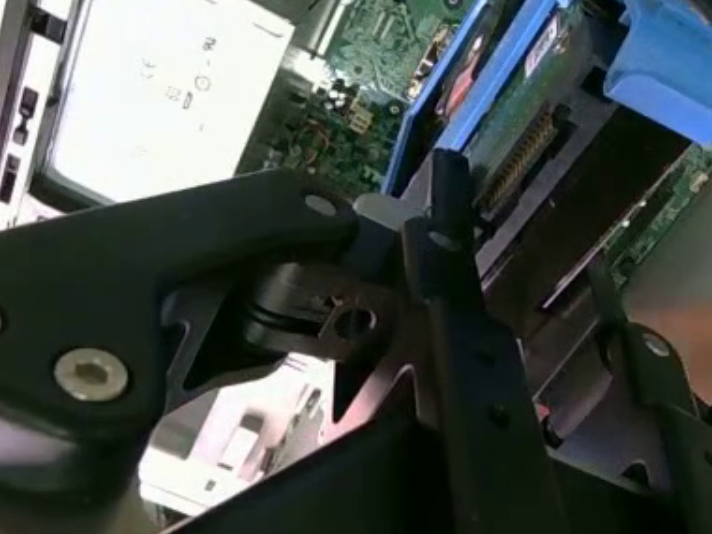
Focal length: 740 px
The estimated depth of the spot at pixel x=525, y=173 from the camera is 123 millimetres.
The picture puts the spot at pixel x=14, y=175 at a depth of 345 millimetres.
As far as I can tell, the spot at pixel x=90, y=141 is 341 millimetres from the camera.
